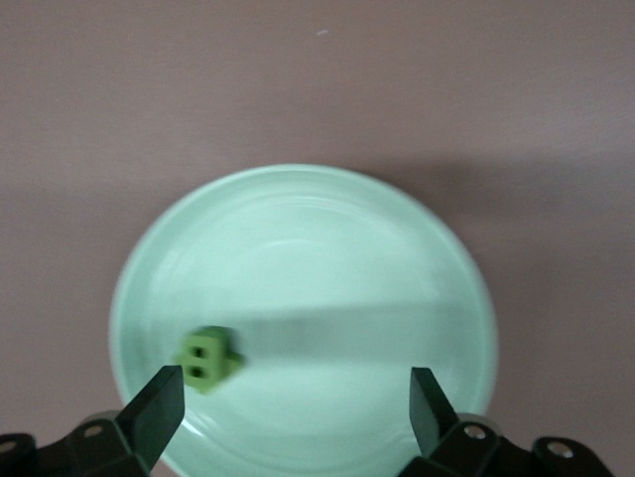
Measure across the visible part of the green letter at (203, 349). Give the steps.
Real size ≈ 3.2 cm
Edge pixels: (195, 331), (220, 383)
Apparent size = √((220 - 195)² + (383 - 331)²) = 58 px
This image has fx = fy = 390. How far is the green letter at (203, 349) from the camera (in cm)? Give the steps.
Distance = focal length × real size / apparent size = 390 × 3.2 / 58 = 21.5 cm
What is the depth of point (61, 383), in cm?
24.0
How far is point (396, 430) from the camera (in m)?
0.223
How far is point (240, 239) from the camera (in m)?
0.213
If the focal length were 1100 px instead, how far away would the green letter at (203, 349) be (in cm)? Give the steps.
Distance = focal length × real size / apparent size = 1100 × 3.2 / 58 = 60.7 cm
